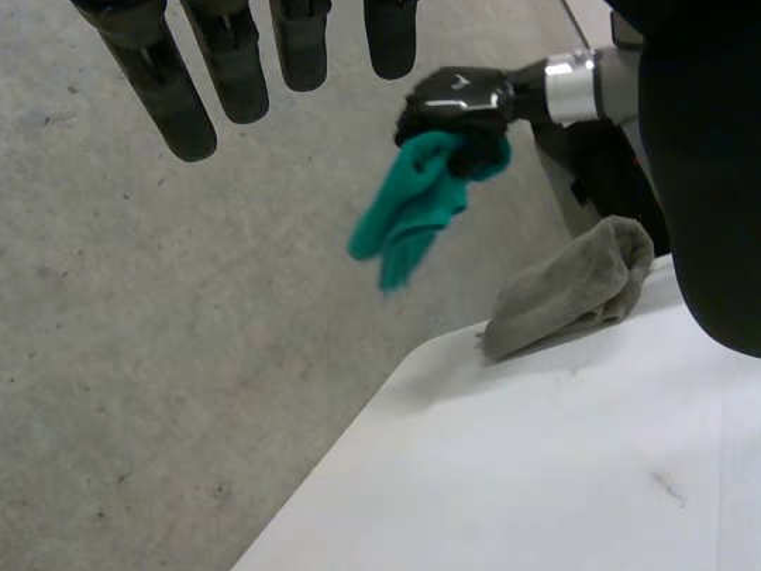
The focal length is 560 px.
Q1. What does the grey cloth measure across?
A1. Approximately 92 mm.

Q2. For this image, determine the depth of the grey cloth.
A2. About 622 mm from the camera.

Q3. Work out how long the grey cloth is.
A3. About 245 mm, I think.

